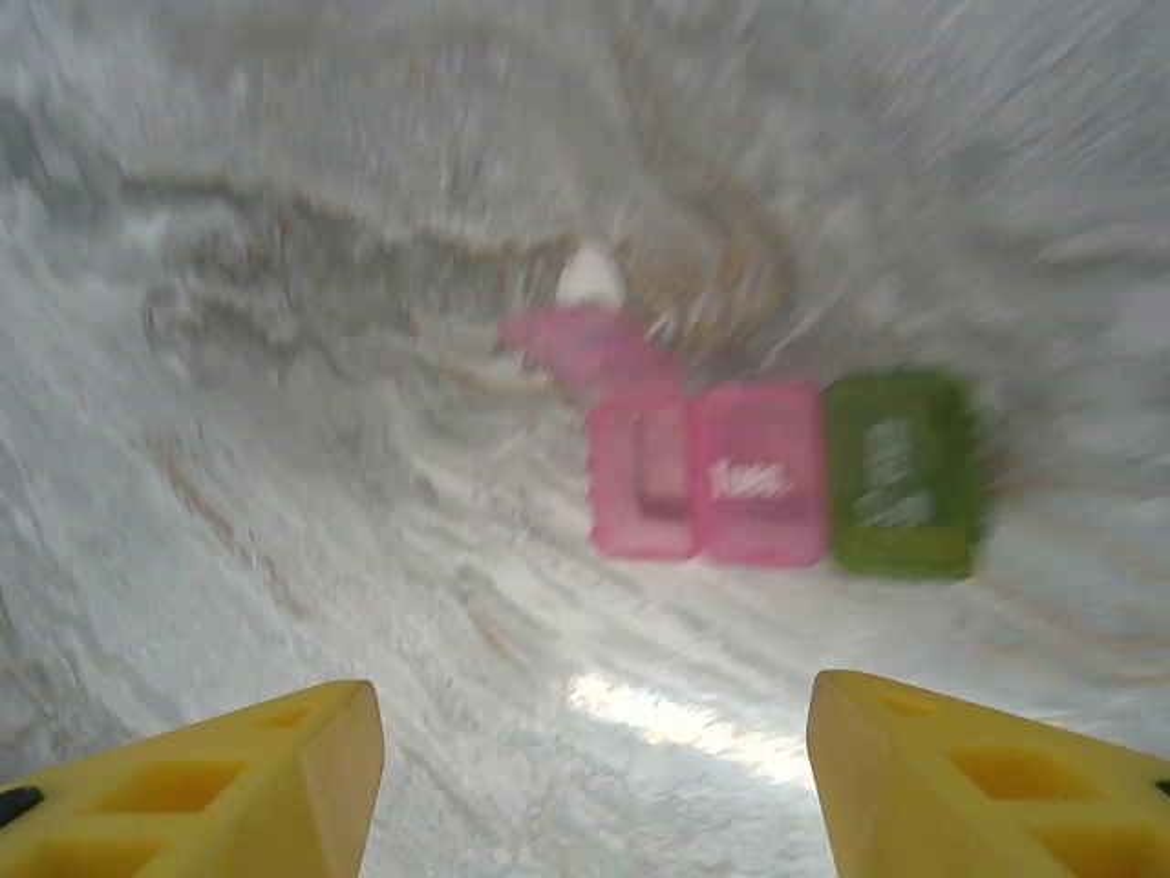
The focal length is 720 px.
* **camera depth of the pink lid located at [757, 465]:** 6 inches
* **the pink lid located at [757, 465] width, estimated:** 1 inch
